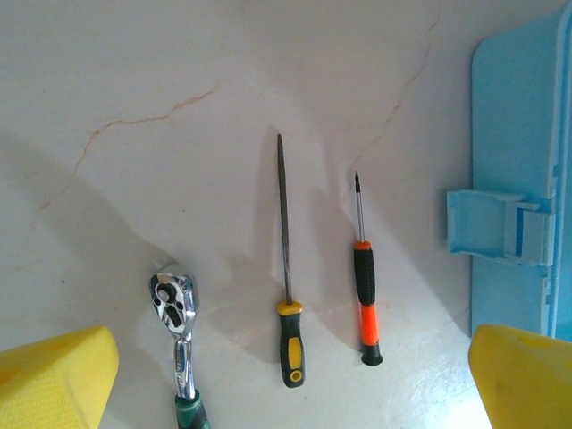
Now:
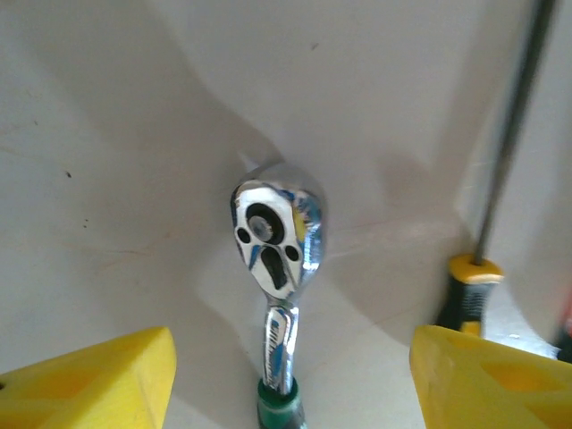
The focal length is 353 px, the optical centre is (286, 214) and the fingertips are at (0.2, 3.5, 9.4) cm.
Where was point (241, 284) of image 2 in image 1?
[161, 333]
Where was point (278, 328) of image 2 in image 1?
[180, 351]
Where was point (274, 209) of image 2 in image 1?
[169, 285]
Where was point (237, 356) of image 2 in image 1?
[162, 382]
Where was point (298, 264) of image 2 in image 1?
[183, 311]
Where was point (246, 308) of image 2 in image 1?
[165, 349]
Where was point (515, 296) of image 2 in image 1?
[323, 321]
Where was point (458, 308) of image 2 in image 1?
[285, 331]
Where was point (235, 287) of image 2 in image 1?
[157, 336]
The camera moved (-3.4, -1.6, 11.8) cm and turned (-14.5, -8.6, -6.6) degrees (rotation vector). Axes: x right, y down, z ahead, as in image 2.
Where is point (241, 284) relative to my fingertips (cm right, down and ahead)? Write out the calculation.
Match in image 1: (161, 333)
Lens distortion: small
With the camera's turn undone = (161, 333) rotated by (14.5, 8.6, 6.6) degrees = (216, 226)
Disparity in y = 226 - 284 = -58 px
Pixels from centre = 226 - 214 = 12 px
Depth = (focal length × move down - pixels from centre × move ahead) / disparity = (353 × (-1.6) - 12 × 11.8) / (-58) = (-564.8 - 141.6) / (-58) = -706.4 / (-58) = 12.2 cm
Right of the camera = (x - centre x) × depth / focal length = (241 - 286) × 12.2 / 353 = -1.6 cm
Down from the camera = (y - centre y) × depth / focal length = (284 - 214) × 12.2 / 353 = 2.4 cm
From the fingertips = (right, down, depth) - fingertips = (-1.6, 2.4, 12.2) - (0.2, 3.5, 9.4) = (-1.8, -1.1, 2.8) cm
Would the fingertips close on that exact spot? no
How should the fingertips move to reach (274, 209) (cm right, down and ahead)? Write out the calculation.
Match in image 1: (169, 285)
Lens distortion: small
With the camera's turn undone = (169, 285) rotated by (14.5, 8.6, 6.6) degrees = (225, 184)
Disparity in x = 225 - 274 = -49 px
Pixels from centre = 225 - 286 = -61 px
Depth = (focal length × move right - pixels from centre × move ahead) / disparity = (353 × (-3.4) - (-61) × 11.8) / (-49) = (-1200.2 - (-719.8)) / (-49) = -480.4 / (-49) = 9.8 cm
Right of the camera = (x - centre x) × depth / focal length = (274 - 286) × 9.8 / 353 = -0.3 cm
Down from the camera = (y - centre y) × depth / focal length = (209 - 214) × 9.8 / 353 = -0.1 cm
From the fingertips = (right, down, depth) - fingertips = (-0.3, -0.1, 9.8) - (0.2, 3.5, 9.4) = (-0.5, -3.6, 0.4) cm
Would the fingertips close on that exact spot? no
